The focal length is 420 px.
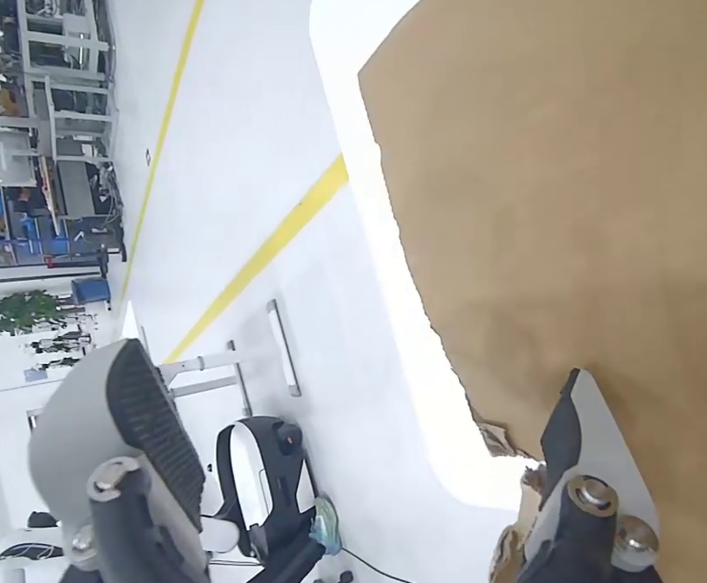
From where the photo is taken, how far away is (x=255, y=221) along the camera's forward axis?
2.003 m

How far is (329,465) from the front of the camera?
5.696 feet

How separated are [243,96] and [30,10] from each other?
3.354 meters

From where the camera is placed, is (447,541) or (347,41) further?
(447,541)

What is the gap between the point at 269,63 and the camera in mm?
1764

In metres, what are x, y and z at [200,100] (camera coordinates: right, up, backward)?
(-0.814, 1.014, -2.343)

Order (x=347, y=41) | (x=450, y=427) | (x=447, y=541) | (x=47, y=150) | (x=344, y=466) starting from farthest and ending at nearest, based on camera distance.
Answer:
(x=47, y=150), (x=344, y=466), (x=447, y=541), (x=347, y=41), (x=450, y=427)

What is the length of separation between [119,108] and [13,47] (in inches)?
36.57

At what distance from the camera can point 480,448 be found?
0.372 m

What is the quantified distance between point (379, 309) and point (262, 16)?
1.279 meters

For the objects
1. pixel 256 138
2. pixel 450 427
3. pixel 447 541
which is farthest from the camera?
pixel 256 138

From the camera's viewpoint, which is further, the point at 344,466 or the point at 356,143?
the point at 344,466

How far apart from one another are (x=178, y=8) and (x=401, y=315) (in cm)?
276.2

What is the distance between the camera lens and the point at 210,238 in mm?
2477

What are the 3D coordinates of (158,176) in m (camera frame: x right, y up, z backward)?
(-1.411, 0.828, -3.121)

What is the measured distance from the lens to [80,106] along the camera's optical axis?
4032 mm

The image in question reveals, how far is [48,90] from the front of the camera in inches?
143.93

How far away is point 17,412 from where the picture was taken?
5.441 m

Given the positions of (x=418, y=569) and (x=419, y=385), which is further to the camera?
(x=418, y=569)

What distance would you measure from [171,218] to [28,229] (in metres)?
2.414

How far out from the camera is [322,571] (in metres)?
1.844

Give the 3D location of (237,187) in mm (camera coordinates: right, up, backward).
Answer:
(-564, 503, -2114)

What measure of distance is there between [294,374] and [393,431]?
0.644 metres
